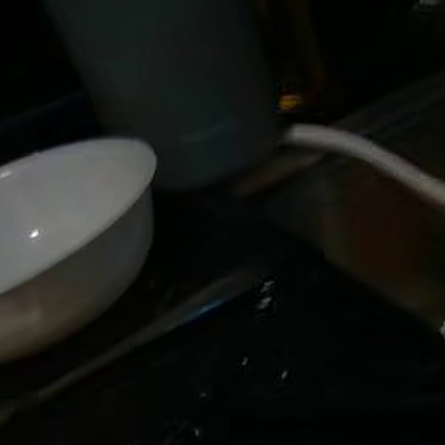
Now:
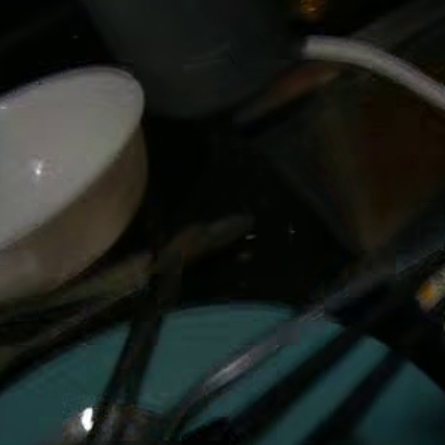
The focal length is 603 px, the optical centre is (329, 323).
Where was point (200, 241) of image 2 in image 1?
[216, 291]
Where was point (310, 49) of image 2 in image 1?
[295, 136]
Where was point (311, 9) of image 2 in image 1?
[290, 105]
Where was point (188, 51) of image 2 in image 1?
[188, 126]
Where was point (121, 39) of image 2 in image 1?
[121, 115]
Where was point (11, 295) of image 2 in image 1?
[11, 348]
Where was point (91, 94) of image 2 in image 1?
[94, 161]
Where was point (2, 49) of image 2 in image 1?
out of view
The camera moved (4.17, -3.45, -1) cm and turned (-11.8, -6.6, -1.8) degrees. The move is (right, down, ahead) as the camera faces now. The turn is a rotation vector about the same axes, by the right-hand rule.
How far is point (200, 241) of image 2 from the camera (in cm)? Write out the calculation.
In image 1: (216, 291)
Lens distortion: small
With the camera's turn undone = (216, 291) rotated by (11.8, 6.6, 1.8) degrees = (287, 162)
Parallax in x = 287 − 200 = 87 px
Pixels from centre = 287 − 329 = -42 px
Depth = (focal length × move right − pixels from centre × move ahead) / parallax = (603 × 4.17 − (-42) × (-1)) / 87 = (2514.51 − 42) / 87 = 2472.51 / 87 = 28.4 cm
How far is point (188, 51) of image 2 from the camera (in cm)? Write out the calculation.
In image 1: (188, 126)
Lens distortion: small
With the camera's turn undone = (188, 126) rotated by (11.8, 6.6, 1.8) degrees = (259, -22)
Parallax in y = -22 − 51 = -73 px
Pixels from centre = -22 − 323 = -345 px
Depth = (focal length × move down − pixels from centre × move ahead) / parallax = (603 × (-3.45) − (-345) × (-1)) / (-73) = (-2080.35 − 345) / (-73) = -2425.35 / (-73) = 33.2 cm
